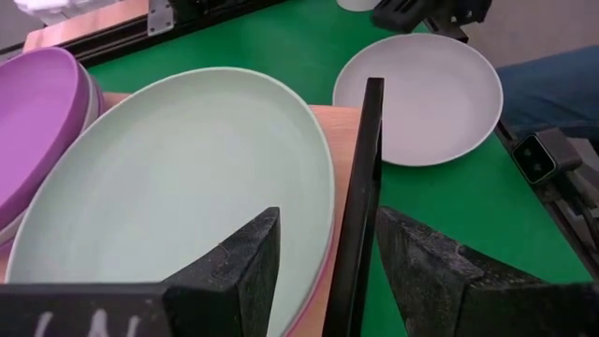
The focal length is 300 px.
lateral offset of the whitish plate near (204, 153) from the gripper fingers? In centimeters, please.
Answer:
8.1 cm to the left
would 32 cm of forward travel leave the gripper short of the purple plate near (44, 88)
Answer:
No
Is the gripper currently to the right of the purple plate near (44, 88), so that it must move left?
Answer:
Yes
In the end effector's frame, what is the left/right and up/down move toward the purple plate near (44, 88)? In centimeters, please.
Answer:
25.2 cm to the left, 3.2 cm up
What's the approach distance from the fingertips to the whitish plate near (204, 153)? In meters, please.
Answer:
0.114 m
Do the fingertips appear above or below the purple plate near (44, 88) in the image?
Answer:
Below
